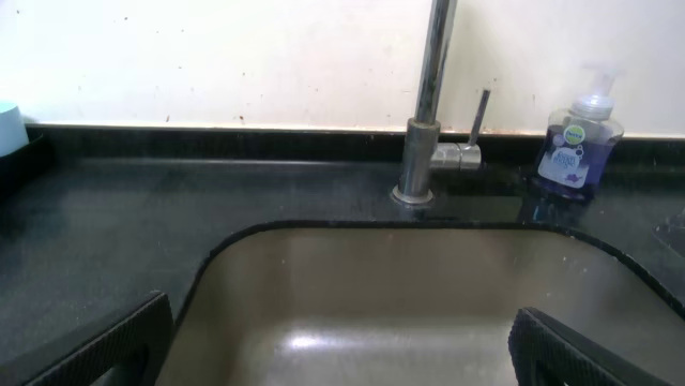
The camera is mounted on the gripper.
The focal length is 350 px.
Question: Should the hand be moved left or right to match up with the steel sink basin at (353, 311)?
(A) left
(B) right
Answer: B

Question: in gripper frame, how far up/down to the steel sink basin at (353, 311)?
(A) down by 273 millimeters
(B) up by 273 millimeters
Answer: A

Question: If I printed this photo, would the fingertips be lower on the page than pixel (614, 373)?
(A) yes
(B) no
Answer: B

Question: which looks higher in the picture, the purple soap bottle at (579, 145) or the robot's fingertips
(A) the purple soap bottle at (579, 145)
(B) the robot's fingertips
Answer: A

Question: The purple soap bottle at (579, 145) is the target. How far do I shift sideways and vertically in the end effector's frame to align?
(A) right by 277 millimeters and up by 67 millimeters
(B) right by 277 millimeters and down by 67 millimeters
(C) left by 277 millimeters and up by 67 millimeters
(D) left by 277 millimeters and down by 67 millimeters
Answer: B

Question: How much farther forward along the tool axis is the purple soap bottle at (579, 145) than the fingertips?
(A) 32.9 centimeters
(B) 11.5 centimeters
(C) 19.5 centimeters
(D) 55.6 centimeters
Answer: A

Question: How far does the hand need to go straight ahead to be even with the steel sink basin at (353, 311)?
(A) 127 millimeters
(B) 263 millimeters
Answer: B

